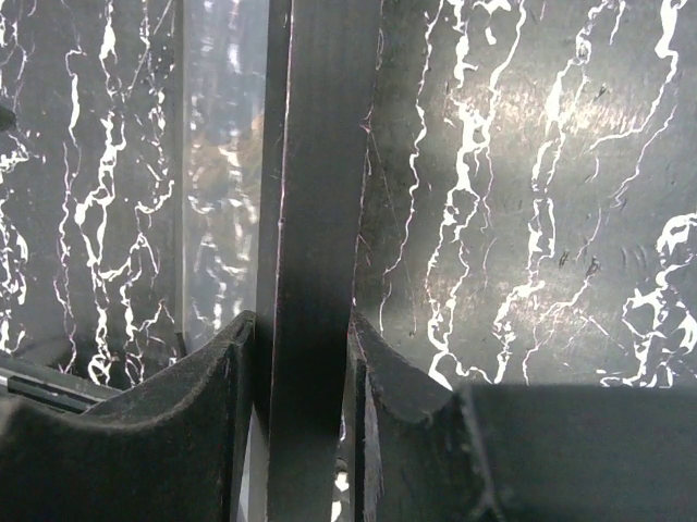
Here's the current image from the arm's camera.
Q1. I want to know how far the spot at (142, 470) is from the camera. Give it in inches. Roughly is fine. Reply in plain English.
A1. Relative to the camera, the spot at (142, 470) sits at a depth of 2 inches.

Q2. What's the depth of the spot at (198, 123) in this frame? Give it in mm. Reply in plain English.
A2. The spot at (198, 123) lies at roughly 394 millimeters from the camera.

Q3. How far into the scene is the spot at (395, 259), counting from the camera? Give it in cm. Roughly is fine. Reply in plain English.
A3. Measured from the camera, the spot at (395, 259) is 39 centimeters away.

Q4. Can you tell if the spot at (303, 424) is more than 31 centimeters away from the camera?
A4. no

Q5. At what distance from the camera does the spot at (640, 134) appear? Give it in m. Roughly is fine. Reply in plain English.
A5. The range from the camera to the spot at (640, 134) is 0.33 meters.

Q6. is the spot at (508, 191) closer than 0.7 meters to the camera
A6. yes

